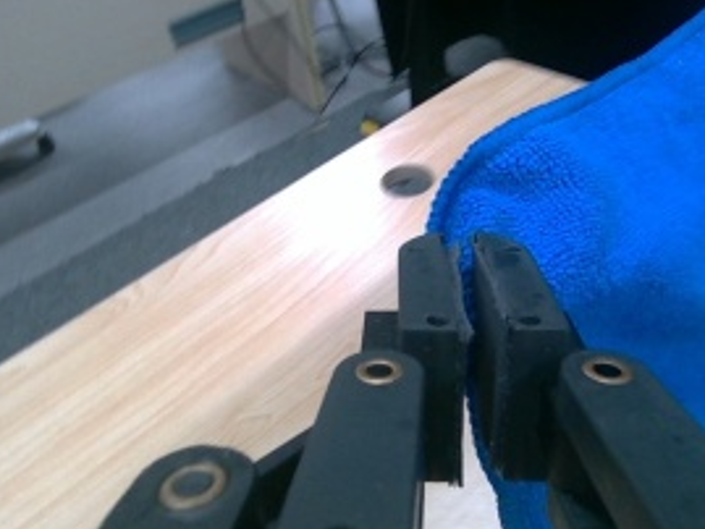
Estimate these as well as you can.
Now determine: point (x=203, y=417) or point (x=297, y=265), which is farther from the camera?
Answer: Point (x=297, y=265).
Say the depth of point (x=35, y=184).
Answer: 1716 millimeters.
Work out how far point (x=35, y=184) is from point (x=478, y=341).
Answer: 1891 millimeters.
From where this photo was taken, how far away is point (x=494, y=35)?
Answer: 1586 millimeters.
